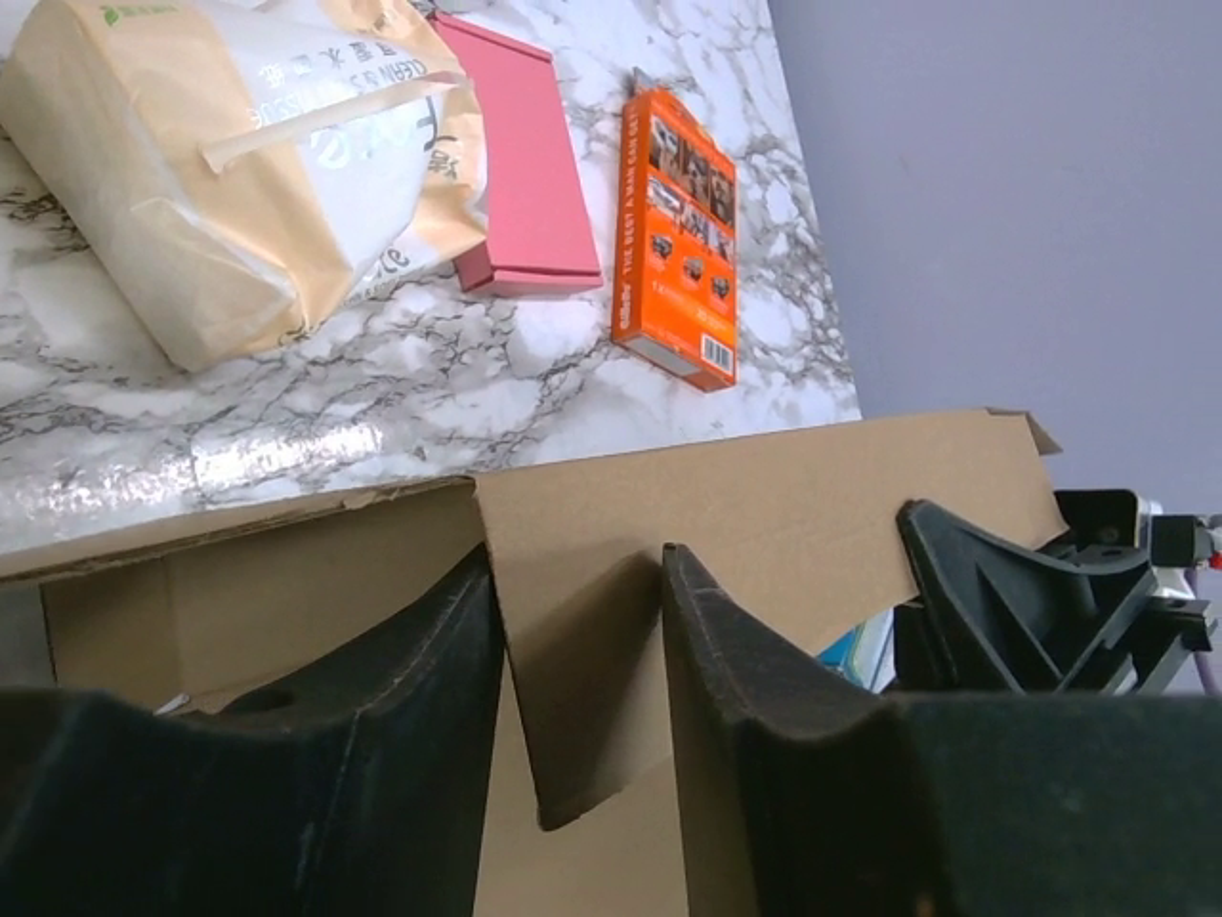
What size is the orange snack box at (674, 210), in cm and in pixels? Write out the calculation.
Physical size ≈ 18.8 cm
Edge pixels: (674, 98), (674, 373)
Size in pixels = 373 - 98 = 275 px
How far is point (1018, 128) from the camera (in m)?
0.622
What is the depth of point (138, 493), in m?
0.248
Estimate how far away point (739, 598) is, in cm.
16.9
